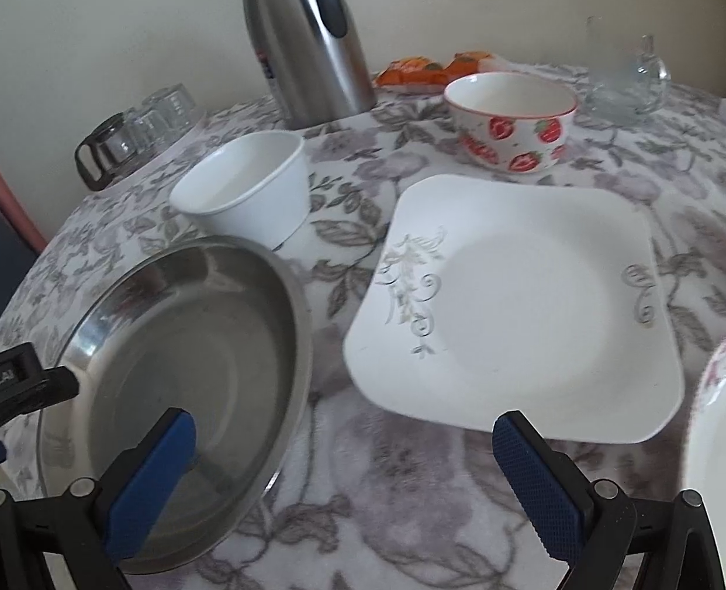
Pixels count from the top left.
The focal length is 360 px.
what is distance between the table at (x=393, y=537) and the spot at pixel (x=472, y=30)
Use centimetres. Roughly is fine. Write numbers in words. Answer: Sixty-four centimetres
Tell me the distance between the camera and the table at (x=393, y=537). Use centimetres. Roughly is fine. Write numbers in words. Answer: Thirteen centimetres
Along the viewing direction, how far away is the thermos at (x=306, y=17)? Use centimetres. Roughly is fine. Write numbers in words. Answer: Thirty centimetres
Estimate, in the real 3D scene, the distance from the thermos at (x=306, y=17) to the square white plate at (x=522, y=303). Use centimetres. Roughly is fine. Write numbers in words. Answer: Thirty-six centimetres
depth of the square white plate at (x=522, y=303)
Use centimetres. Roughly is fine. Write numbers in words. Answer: Nineteen centimetres
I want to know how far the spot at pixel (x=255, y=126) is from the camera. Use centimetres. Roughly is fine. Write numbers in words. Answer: Forty-eight centimetres
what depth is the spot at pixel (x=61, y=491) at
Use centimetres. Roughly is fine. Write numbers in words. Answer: Fifteen centimetres
